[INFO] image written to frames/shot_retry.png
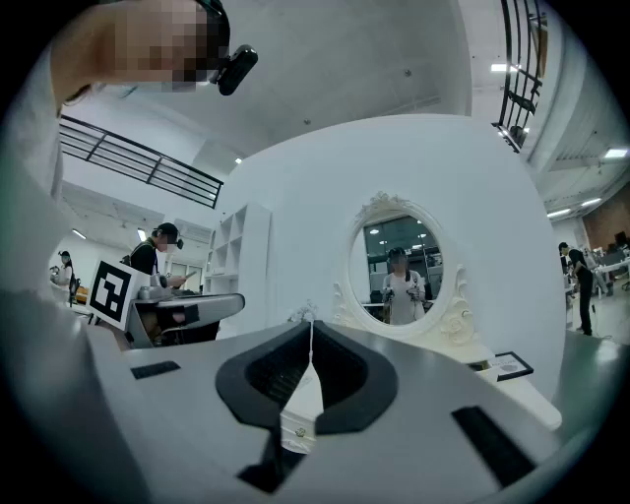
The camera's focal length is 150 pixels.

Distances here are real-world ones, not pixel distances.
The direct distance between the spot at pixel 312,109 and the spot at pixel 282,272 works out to 456.1cm.
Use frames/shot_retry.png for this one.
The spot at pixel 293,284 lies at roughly 101.0cm from the camera.
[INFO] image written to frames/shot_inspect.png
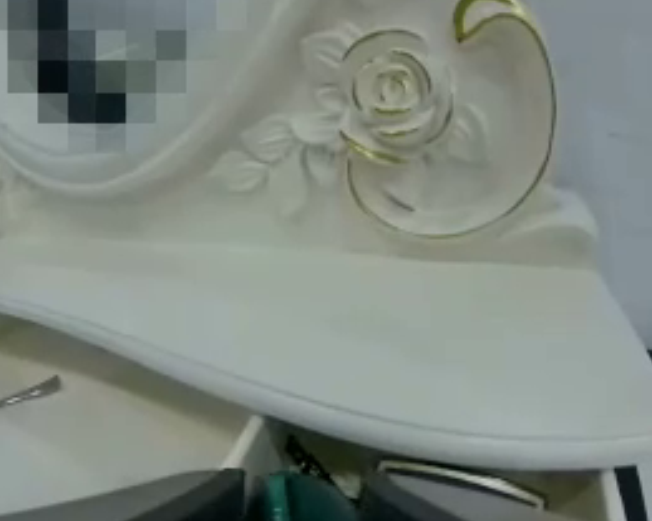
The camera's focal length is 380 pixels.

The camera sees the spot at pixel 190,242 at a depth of 29.5cm.
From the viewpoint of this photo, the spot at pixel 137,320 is 20.0cm away.
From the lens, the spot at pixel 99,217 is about 31.7cm away.
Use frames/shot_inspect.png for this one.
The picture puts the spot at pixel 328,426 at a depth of 13.1cm.
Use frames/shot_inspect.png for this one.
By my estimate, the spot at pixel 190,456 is 21.8cm from the camera.
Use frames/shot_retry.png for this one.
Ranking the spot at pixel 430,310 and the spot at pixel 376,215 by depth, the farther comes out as the spot at pixel 376,215.
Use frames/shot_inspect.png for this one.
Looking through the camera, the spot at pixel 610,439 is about 10.4cm away.
